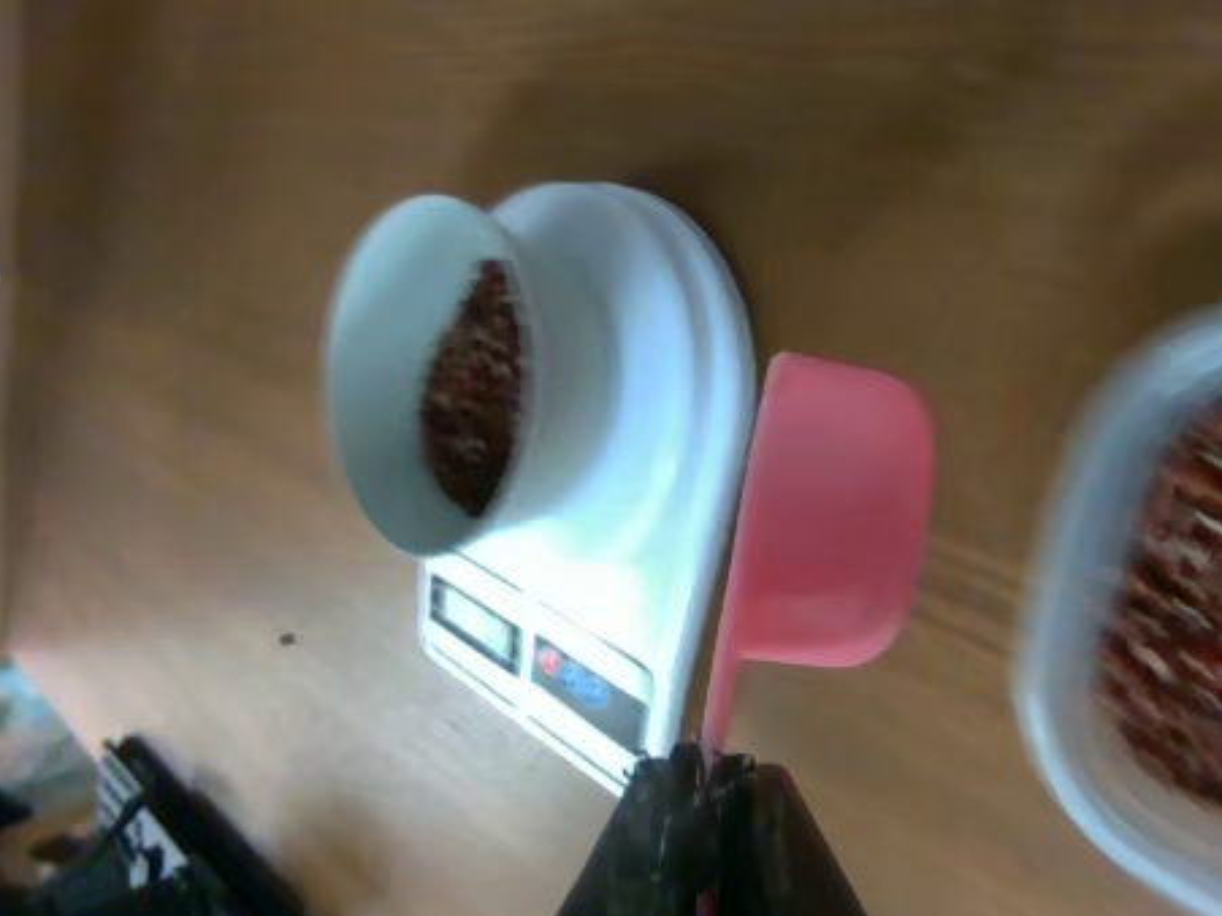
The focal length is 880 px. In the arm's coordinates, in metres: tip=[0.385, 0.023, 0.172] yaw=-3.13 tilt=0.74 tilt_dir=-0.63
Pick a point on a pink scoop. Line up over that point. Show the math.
Pink scoop: at (825, 543)
Going straight down, the gripper lands at: (1036, 652)
Error right in the picture ≈ 0.000 m
Error up in the picture ≈ 0.028 m
Picture right, in the arm's axes = (cos(yaw), sin(yaw)) = (cos(-3.13), sin(-3.13)) = (-1.000, -0.012)
Picture up, in the arm's axes = (-sin(yaw), cos(yaw)) = (0.012, -1.000)
Move = error right × picture right + error up × picture up = 0.000 × (-1.000, -0.012) + 0.028 × (0.012, -1.000) = (0.000, -0.028) m
Target = tip + move = (0.385, 0.023) + (0.000, -0.028) = (0.385, -0.005) m
Distance to move = √(0.000² + (-0.028)²) = 0.028 m
Lined up before moving (within 0.02 m)? 0.028 ≥ 0.02, so no
